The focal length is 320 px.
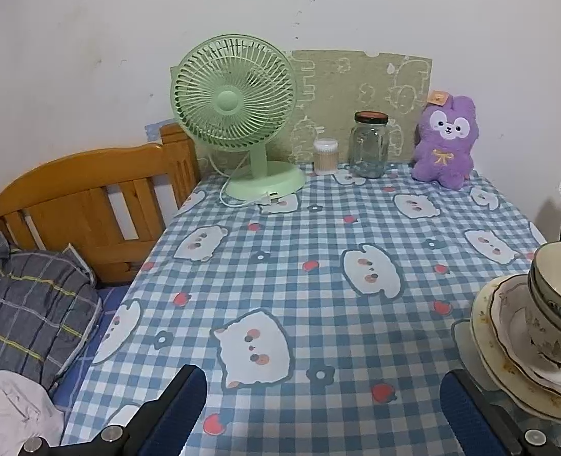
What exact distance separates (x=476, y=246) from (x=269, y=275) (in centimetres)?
32.9

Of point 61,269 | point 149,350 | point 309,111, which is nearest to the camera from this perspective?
point 149,350

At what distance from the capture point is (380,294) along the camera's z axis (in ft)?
1.210

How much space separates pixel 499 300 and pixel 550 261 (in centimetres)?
7.5

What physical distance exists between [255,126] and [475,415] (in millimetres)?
508

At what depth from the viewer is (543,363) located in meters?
0.214

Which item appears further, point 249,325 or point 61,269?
point 61,269

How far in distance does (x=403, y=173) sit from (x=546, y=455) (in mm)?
706

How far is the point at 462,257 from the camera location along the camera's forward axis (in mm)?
412

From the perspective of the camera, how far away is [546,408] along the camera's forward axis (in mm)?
164

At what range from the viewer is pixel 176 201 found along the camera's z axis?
2.628 ft

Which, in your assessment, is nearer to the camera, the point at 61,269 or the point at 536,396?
the point at 536,396

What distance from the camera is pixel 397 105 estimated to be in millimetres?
663

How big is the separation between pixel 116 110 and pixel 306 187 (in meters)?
0.542

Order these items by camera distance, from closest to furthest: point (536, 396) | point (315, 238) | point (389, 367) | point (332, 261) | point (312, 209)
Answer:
point (536, 396) → point (389, 367) → point (332, 261) → point (315, 238) → point (312, 209)

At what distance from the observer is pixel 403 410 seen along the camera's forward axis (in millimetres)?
236

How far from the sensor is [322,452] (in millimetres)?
214

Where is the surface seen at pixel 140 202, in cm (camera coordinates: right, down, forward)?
(-38.9, -8.3, 81.8)

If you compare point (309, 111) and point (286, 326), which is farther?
point (309, 111)

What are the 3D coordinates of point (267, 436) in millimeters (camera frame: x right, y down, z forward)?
(-17, 181, 233)

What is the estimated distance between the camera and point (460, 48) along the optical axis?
0.562 meters

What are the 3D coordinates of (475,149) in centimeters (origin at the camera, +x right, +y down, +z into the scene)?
(48.7, -22.5, 68.5)

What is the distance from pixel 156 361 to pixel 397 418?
0.858 ft
